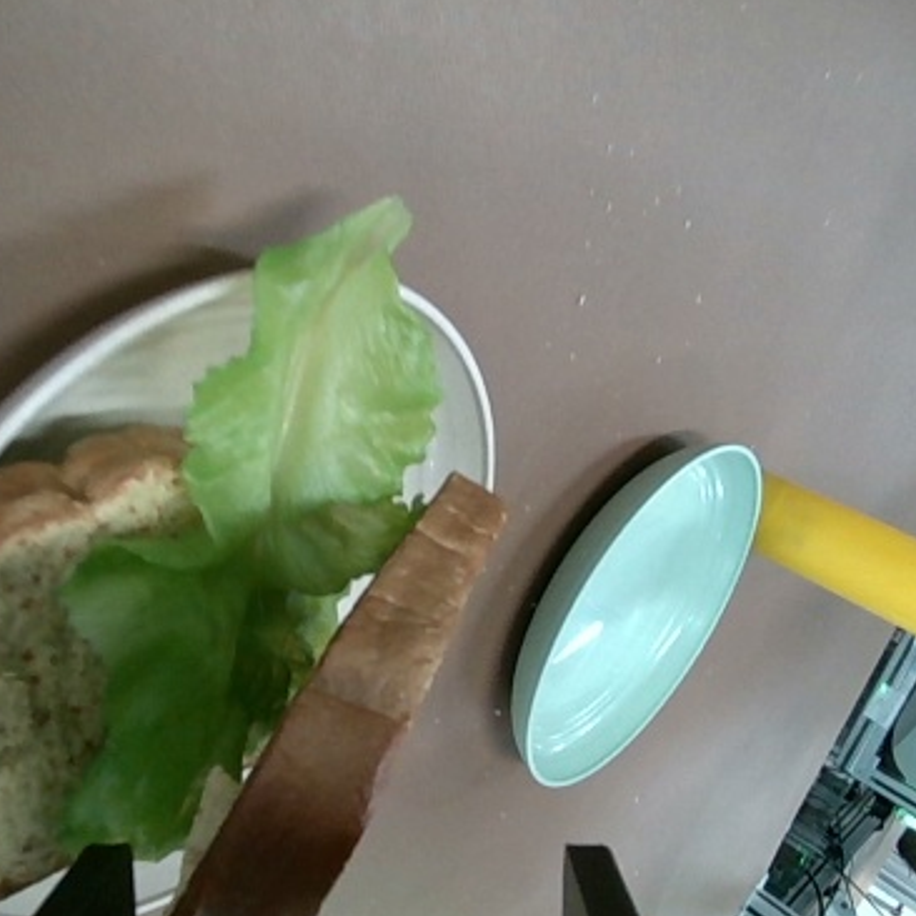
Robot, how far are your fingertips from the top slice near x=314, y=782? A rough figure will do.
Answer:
Roughly 3 cm.
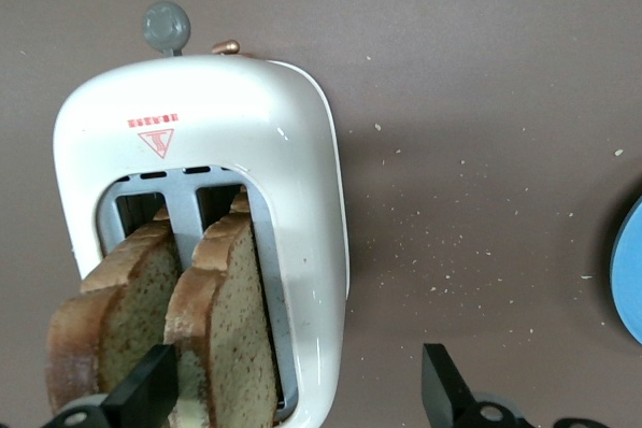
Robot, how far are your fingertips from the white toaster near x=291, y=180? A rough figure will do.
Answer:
Roughly 8 cm.
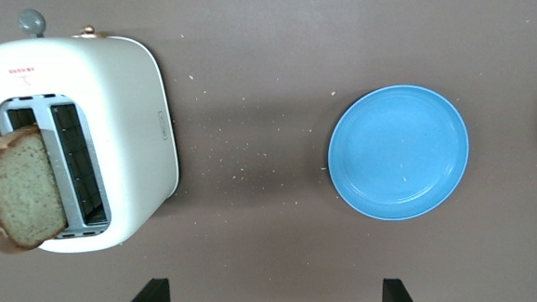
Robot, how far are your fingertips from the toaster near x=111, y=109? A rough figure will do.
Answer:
Roughly 28 cm.
